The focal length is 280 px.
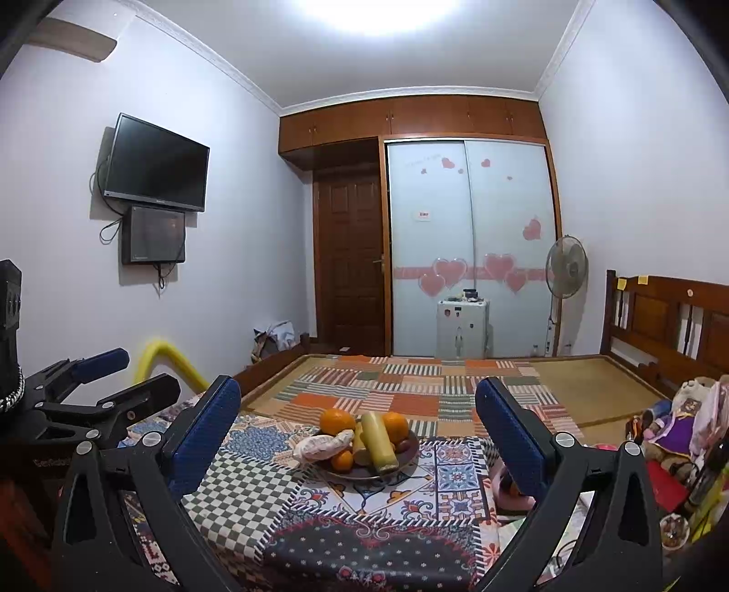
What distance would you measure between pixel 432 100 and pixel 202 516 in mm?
2897

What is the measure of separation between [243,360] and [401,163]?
82.24 inches

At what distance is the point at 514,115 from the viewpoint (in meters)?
1.827

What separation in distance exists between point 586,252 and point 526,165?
0.932 metres

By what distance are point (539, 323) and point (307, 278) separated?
2447 mm

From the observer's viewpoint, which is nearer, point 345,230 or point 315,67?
point 315,67

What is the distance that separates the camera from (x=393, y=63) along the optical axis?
1654 mm

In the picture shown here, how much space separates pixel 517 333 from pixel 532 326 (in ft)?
0.479

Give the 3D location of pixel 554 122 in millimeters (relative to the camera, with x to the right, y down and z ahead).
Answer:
(1661, -1507, 1547)

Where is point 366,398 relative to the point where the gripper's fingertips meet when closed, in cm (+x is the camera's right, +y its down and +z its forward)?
(3.8, 34.8, 95.3)

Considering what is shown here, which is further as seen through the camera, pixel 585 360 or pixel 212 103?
pixel 212 103

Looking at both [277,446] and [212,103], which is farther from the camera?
[212,103]

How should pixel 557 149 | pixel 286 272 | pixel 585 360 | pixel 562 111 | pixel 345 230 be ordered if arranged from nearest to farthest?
pixel 585 360, pixel 562 111, pixel 557 149, pixel 286 272, pixel 345 230

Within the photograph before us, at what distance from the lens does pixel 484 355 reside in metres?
1.860

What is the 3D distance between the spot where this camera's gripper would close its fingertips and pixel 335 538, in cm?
28.6

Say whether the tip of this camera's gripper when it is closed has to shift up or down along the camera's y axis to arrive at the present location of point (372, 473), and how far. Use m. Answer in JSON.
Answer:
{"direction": "down", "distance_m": 0.231}

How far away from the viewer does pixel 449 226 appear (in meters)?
2.178

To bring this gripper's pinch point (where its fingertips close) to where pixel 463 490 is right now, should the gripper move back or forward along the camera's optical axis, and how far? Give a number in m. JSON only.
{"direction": "forward", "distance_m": 0.201}

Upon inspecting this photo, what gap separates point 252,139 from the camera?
199.2 centimetres

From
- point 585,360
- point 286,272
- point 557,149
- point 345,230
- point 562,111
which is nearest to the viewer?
point 585,360

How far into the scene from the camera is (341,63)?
1.643m

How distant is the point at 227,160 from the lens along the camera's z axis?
1.729 meters

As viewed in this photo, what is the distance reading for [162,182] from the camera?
1.121 meters

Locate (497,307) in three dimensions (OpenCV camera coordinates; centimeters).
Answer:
(116.6, 4.4, 212.0)

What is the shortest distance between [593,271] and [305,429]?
199.7cm

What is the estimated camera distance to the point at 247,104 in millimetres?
1834

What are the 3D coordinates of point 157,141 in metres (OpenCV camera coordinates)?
(-1.041, -0.844, 1.020)
